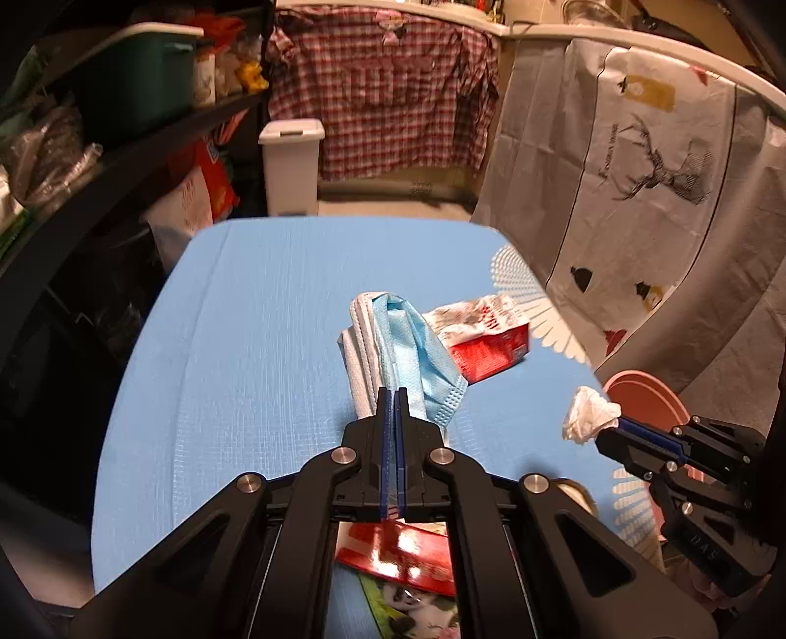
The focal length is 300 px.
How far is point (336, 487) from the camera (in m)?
0.069
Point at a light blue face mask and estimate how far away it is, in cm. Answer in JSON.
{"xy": [416, 363], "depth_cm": 15.1}
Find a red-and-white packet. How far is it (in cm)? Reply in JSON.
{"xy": [484, 334], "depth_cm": 26.1}
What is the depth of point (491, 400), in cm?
24.1
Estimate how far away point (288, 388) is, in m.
0.222
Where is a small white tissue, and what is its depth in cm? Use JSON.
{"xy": [590, 413], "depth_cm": 13.5}
